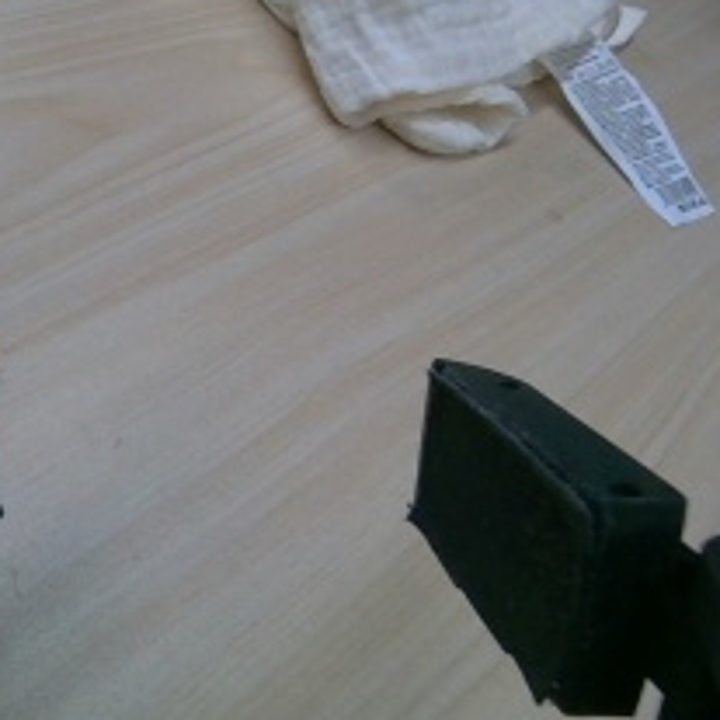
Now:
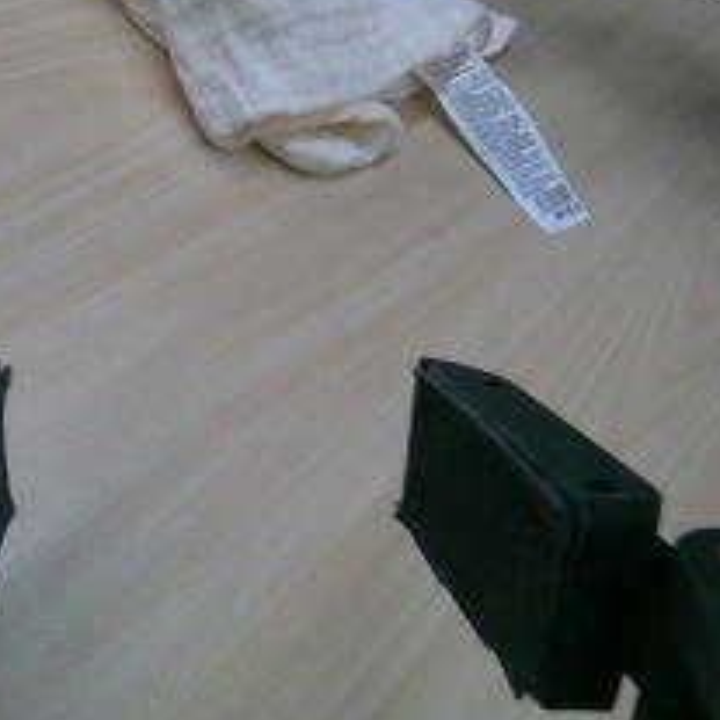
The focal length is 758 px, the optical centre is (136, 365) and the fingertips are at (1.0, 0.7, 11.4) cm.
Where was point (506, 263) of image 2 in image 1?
[626, 252]
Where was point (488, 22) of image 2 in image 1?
[617, 12]
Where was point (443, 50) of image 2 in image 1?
[571, 37]
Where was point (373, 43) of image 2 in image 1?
[502, 27]
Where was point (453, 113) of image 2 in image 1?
[576, 101]
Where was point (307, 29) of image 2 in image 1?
[440, 10]
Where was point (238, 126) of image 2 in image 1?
[366, 104]
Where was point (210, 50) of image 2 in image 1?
[341, 29]
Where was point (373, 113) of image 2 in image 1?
[499, 96]
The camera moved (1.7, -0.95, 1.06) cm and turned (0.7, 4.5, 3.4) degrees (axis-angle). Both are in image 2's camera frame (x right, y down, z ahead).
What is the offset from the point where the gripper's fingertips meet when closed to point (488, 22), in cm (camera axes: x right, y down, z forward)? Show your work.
Same point in image 1: (617, 12)
Lens distortion: small, but there's too little parallax to triangulate reliably
Depth by eye ≈ 29.3 cm
Right of the camera ≈ 13.8 cm
Down from the camera ≈ -13.4 cm
Offset = (right, down, depth) - fingertips = (13.8, -13.4, 29.3) - (1.0, 0.7, 11.4) = (12.8, -14.1, 17.9) cm
Would closing now pinch that exact spot? no
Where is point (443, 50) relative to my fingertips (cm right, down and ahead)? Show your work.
Same point in image 1: (571, 37)
Lens distortion: small, but there's too little parallax to triangulate reliably
Depth by eye ≈ 26.7 cm
Right of the camera = (x - centre x) × depth / focal length = (443 - 136) × 26.7 / 758 = 10.8 cm
Down from the camera = (y - centre y) × depth / focal length = (50 - 365) × 26.7 / 758 = -11.1 cm
Offset = (right, down, depth) - fingertips = (10.8, -11.1, 26.7) - (1.0, 0.7, 11.4) = (9.8, -11.8, 15.3) cm
Would closing now pinch that exact spot? no
